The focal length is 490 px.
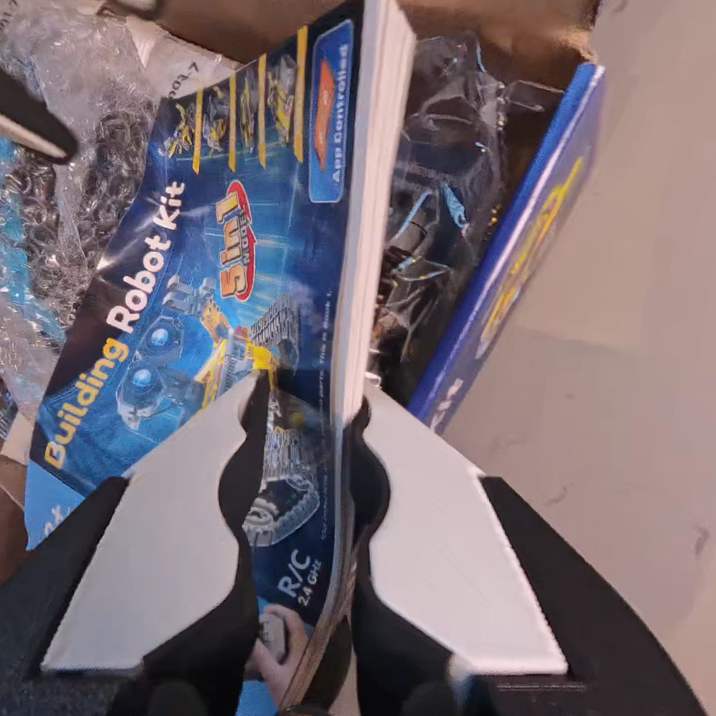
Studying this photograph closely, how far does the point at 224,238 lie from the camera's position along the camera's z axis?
157 mm

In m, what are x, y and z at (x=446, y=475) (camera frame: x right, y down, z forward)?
(0.017, 0.024, 0.095)

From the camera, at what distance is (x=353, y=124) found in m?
0.113

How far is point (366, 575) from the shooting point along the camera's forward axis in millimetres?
71

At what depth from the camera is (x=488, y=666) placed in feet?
0.197

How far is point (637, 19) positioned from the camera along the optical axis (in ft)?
0.553

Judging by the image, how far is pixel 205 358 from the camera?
0.159m

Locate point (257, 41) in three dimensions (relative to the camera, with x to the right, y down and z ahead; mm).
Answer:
(-35, -102, 177)

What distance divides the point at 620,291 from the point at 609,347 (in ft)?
0.058

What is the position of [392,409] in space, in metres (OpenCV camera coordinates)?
(0.007, 0.013, 0.116)

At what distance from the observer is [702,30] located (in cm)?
16.2

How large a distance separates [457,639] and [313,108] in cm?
11.5

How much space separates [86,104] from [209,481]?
0.156 m

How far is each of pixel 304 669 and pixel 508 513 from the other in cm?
8.8

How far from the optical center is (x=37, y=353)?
0.187 metres

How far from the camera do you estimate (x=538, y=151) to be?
128 mm
